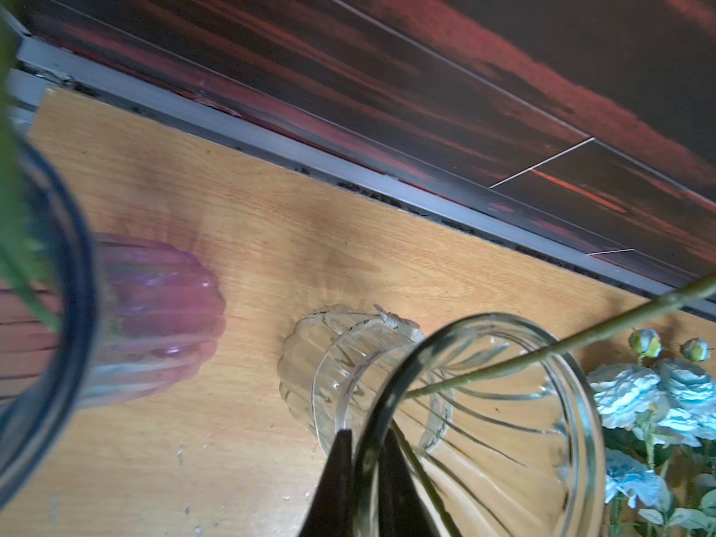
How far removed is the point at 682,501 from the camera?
1.237ft

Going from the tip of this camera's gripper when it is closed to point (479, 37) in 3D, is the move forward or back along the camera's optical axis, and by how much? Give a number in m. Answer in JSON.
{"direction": "forward", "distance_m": 0.070}

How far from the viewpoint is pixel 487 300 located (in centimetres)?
36.0

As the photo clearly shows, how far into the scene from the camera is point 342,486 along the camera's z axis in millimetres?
69

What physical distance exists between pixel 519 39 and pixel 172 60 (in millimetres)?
253

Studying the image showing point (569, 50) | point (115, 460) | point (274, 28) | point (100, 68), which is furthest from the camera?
point (100, 68)

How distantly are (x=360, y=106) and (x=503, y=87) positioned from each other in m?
0.104

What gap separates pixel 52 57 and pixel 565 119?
0.410 m

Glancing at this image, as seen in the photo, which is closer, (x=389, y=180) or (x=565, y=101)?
(x=565, y=101)

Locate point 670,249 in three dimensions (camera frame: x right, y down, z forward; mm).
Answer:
(369, -22, 354)

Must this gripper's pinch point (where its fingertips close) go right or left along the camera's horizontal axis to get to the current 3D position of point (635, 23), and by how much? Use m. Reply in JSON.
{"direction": "right", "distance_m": 0.127}

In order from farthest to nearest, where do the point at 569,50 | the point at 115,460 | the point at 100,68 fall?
the point at 100,68
the point at 115,460
the point at 569,50

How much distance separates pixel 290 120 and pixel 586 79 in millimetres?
228

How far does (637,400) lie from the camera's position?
336 millimetres

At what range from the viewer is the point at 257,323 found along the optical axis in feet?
0.915

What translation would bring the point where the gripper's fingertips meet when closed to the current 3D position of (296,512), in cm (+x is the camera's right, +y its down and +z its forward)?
(-5.7, 15.6, 17.6)

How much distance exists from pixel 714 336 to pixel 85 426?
0.855m

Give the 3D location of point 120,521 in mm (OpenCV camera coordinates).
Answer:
(-185, 184, 231)

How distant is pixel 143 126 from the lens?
0.267 meters

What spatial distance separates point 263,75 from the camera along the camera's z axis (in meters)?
0.235

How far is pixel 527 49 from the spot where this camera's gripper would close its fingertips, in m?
0.199

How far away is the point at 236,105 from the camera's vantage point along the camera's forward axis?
284mm

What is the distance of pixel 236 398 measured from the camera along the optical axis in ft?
0.872

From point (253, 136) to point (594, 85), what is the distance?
0.881ft

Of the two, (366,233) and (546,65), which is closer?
(546,65)

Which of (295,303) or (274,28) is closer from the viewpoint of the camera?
(274,28)

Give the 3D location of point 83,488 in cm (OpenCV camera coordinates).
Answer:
(-20.8, 15.7, 22.7)
